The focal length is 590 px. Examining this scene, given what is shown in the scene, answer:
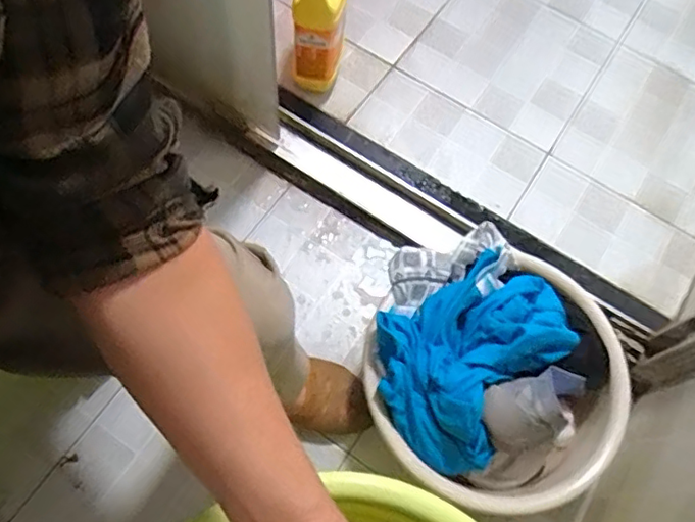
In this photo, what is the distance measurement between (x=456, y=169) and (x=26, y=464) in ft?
2.389

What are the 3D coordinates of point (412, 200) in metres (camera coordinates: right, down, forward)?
(0.099, -0.091, 0.887)

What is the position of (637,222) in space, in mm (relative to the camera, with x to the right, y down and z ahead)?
(460, -61, 929)

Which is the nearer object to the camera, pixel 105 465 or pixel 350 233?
pixel 105 465

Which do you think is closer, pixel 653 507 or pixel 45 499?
pixel 653 507

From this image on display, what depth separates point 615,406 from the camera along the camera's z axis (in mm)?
688

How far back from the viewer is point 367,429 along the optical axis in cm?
76.5

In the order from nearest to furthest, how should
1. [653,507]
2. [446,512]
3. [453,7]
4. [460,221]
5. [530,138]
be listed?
[446,512], [653,507], [460,221], [530,138], [453,7]

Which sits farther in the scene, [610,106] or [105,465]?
[610,106]

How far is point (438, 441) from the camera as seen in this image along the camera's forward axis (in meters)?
0.670

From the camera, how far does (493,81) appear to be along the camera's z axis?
40.53 inches

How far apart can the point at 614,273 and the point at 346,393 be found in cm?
44.4

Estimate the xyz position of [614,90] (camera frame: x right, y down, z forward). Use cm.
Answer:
(46.4, -29.6, 101.7)

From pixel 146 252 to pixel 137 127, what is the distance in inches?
2.69

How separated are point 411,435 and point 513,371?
13.9 centimetres

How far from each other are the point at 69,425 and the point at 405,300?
467 mm

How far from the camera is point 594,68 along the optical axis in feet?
3.409

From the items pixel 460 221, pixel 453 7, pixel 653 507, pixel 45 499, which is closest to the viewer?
pixel 653 507

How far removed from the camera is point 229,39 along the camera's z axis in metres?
0.780

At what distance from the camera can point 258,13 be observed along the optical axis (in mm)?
697

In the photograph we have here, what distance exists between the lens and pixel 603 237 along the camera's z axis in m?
0.906

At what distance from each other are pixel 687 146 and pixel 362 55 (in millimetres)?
572

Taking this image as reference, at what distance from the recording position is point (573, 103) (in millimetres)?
1012
